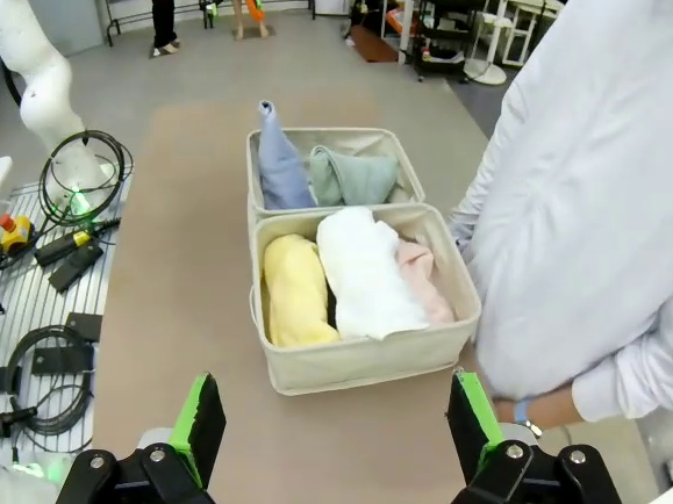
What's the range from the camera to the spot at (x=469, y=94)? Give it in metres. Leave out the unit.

2.883

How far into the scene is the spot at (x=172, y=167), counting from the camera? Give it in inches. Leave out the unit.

34.7

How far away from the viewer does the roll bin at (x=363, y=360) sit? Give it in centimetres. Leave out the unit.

51.8

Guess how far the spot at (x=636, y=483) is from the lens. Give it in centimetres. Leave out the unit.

118.9

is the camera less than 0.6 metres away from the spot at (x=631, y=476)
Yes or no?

No

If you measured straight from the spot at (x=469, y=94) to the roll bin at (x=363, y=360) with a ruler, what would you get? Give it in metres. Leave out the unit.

2.864

